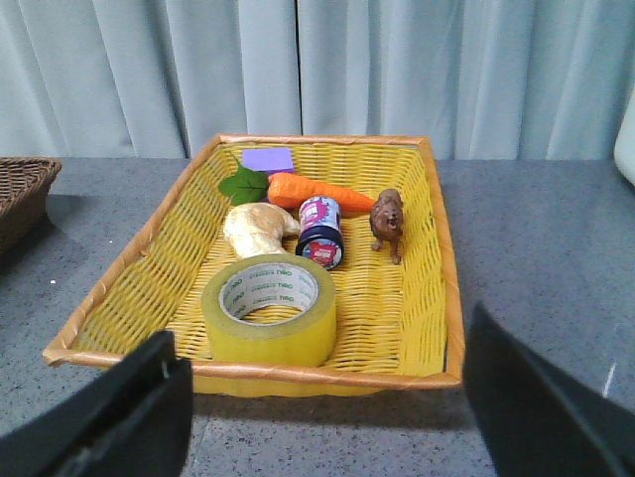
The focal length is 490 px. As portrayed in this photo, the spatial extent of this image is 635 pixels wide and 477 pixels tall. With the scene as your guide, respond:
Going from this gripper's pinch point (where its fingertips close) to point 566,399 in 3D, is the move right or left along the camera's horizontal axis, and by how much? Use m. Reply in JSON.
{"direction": "right", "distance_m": 0.037}

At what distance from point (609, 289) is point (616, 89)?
352mm

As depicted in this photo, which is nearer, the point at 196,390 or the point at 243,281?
the point at 196,390

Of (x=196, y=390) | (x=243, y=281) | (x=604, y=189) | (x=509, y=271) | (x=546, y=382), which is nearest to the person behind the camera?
(x=546, y=382)

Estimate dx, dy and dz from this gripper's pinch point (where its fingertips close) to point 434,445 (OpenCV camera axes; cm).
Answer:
(8.0, 12.0, 22.6)

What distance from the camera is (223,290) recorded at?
410mm

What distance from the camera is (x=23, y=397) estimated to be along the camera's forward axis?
388 millimetres

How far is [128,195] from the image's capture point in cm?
69.2

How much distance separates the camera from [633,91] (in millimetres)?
646

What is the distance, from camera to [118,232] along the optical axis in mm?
606

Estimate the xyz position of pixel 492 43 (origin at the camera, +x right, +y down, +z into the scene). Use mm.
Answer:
(242, -249, 669)

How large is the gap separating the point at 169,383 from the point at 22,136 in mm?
874

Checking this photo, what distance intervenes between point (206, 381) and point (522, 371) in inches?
12.21

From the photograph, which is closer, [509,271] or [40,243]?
[509,271]

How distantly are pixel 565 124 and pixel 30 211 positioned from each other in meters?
0.731

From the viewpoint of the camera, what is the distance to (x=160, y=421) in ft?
0.322

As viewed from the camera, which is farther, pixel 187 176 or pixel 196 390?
pixel 187 176

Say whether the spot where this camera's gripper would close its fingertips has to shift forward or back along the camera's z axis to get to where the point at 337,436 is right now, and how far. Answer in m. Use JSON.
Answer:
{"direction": "forward", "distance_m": 0.235}

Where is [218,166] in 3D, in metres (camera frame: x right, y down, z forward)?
(-0.123, -0.077, 0.626)

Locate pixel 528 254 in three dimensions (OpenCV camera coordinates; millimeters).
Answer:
(235, 31, 539)

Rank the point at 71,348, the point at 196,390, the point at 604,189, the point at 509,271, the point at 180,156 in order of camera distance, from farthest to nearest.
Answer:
the point at 180,156, the point at 604,189, the point at 509,271, the point at 196,390, the point at 71,348

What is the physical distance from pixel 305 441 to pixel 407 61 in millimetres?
538

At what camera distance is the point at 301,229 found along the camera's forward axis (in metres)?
0.518

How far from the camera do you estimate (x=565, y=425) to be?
7.3 centimetres

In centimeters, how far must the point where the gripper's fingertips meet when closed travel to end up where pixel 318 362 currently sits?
28.6

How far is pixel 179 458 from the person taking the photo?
11.0 centimetres

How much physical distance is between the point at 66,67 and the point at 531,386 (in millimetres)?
820
